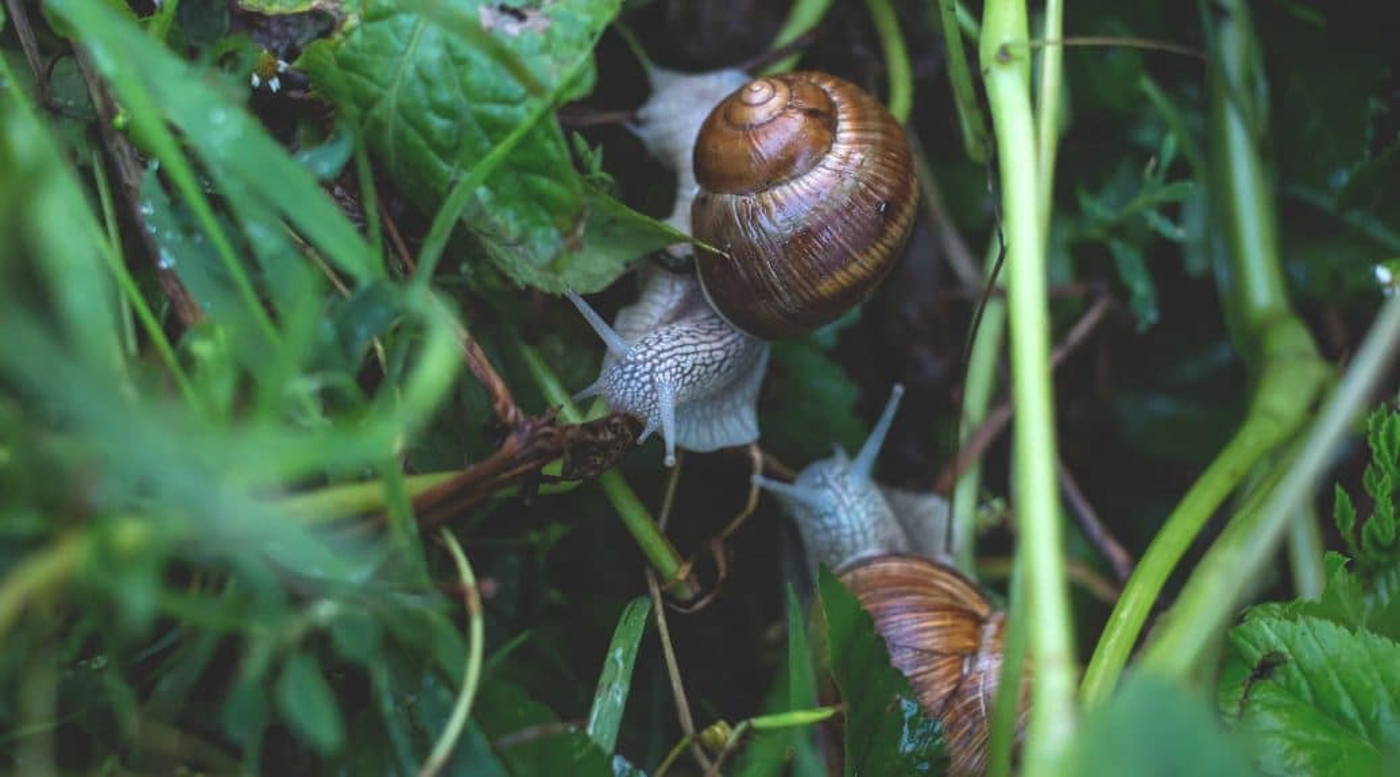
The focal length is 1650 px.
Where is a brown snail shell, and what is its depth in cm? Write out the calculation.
Location: (800, 200)
Edges: (769, 337), (827, 77)
Apparent span = sqrt((827 - 769)^2 + (337 - 77)^2) = 266 px
Physical span ≈ 3.9 cm
Distance from the camera = focal length * physical span / apparent span = 1650 * 3.9 / 266 = 24.2 cm
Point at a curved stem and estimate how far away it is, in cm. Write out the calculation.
Location: (615, 486)
Edges: (522, 343), (688, 598)
Apparent span = sqrt((688 - 522)^2 + (598 - 343)^2) = 304 px
Physical span ≈ 4.4 cm
Distance from the camera = focal length * physical span / apparent span = 1650 * 4.4 / 304 = 23.9 cm
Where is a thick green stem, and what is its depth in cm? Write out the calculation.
Location: (1207, 495)
Edges: (1083, 700), (1311, 339)
Apparent span = sqrt((1311 - 1083)^2 + (700 - 339)^2) = 427 px
Physical span ≈ 6.2 cm
Distance from the camera = focal length * physical span / apparent span = 1650 * 6.2 / 427 = 24.0 cm
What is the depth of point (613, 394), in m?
0.240
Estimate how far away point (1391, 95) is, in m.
0.275
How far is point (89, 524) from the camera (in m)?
0.170
